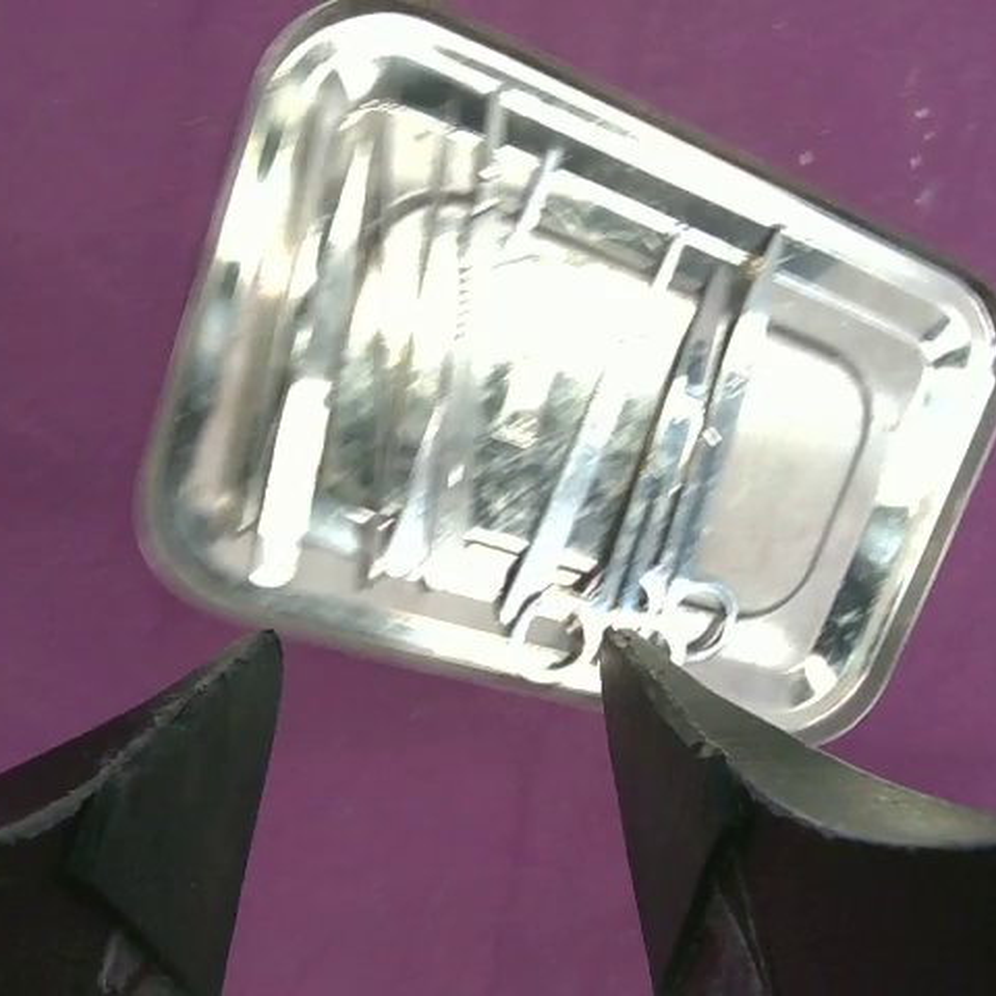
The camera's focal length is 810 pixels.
How far sideways must you move the gripper to be aligned with the purple cloth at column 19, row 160? 10.4 cm to the left
Forward distance along the gripper's axis, fingertips to the purple cloth? about 11.0 cm
